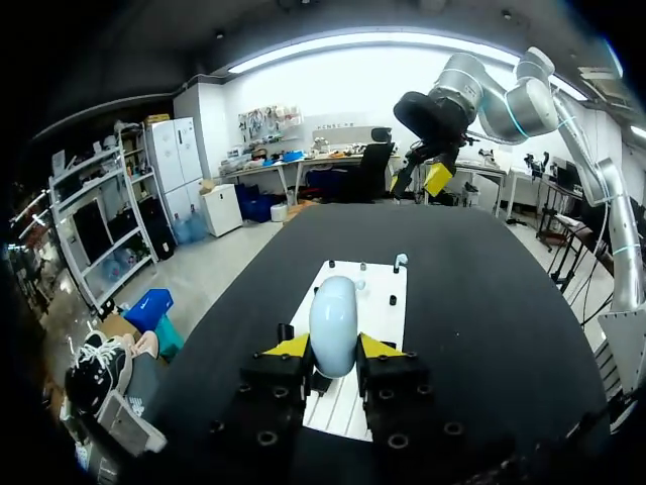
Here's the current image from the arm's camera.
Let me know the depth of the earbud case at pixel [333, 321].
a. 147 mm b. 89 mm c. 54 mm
b. 89 mm

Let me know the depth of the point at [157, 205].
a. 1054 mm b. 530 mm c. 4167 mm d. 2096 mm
d. 2096 mm

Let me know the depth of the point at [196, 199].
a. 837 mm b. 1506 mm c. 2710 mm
c. 2710 mm

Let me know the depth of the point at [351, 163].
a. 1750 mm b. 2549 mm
b. 2549 mm

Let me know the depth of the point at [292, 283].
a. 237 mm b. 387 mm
b. 387 mm

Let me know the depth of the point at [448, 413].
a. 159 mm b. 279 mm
a. 159 mm

